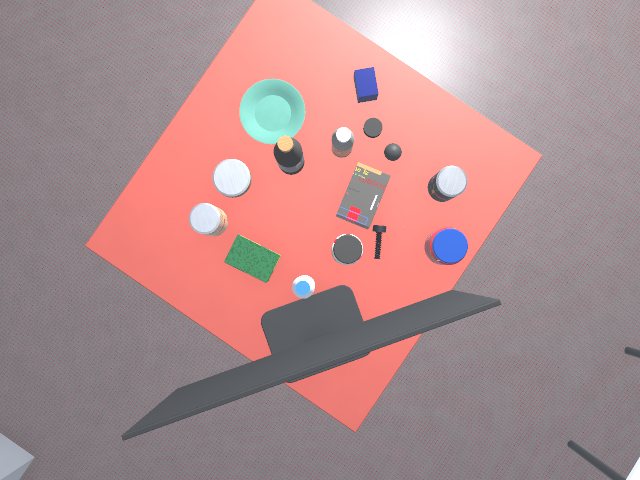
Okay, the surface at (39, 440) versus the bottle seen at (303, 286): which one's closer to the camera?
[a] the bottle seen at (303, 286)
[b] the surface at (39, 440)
a
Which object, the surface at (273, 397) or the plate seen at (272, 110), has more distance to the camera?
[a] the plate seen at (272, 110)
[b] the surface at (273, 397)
b
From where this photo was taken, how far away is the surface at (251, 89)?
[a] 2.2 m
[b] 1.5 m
b
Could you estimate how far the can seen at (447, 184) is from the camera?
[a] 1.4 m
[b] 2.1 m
a
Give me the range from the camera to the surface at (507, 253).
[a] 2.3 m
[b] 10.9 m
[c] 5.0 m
a
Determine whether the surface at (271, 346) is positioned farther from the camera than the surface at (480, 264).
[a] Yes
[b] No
b
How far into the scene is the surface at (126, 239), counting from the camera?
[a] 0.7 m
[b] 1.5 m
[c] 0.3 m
b
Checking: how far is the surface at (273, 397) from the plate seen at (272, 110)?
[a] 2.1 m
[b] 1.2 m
b
